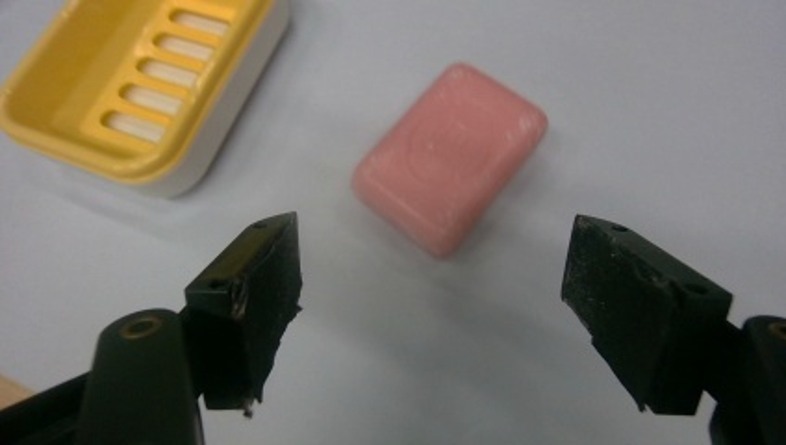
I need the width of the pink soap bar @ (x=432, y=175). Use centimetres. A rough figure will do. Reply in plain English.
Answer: Measured across, the pink soap bar @ (x=432, y=175) comes to 5 centimetres.
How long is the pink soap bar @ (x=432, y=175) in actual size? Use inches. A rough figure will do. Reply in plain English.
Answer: In real life, the pink soap bar @ (x=432, y=175) is about 3 inches long.
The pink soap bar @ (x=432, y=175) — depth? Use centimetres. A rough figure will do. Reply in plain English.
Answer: The distance between the lens and the pink soap bar @ (x=432, y=175) is 16 centimetres.
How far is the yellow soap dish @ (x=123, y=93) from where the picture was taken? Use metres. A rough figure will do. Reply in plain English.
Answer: In camera coordinates, the yellow soap dish @ (x=123, y=93) has a depth of 0.21 metres.
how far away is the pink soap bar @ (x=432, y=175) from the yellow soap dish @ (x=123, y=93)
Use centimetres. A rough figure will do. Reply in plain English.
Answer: The pink soap bar @ (x=432, y=175) lies at a distance from the yellow soap dish @ (x=123, y=93) of about 17 centimetres.
